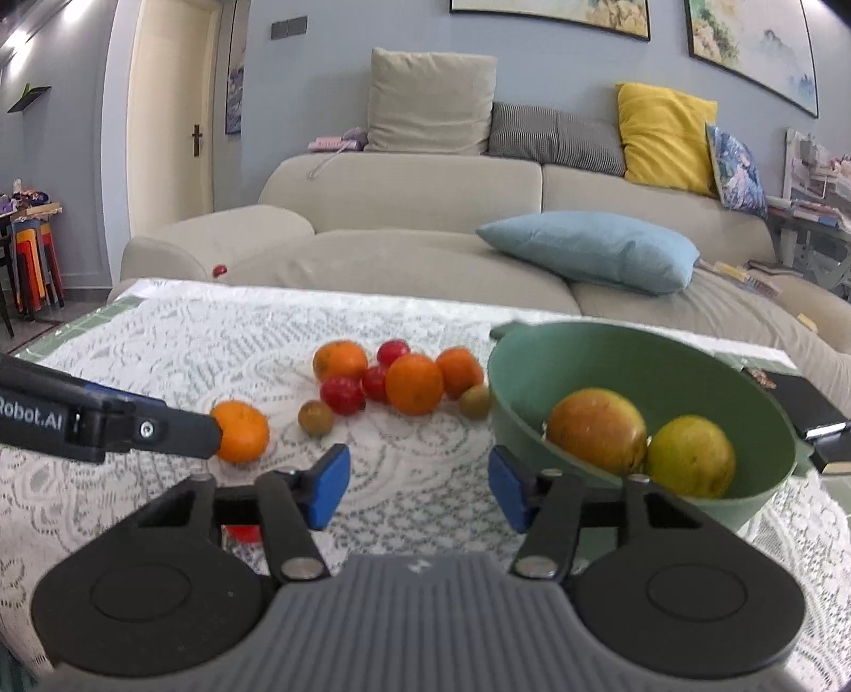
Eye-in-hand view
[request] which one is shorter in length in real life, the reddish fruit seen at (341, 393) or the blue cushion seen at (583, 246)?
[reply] the reddish fruit
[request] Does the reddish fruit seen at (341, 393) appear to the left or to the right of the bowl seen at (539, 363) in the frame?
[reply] left
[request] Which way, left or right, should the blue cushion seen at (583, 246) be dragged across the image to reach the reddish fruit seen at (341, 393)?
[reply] left
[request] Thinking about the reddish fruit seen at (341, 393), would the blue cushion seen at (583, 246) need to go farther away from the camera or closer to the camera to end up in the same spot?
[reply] closer
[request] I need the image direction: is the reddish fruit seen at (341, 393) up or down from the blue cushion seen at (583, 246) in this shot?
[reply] down
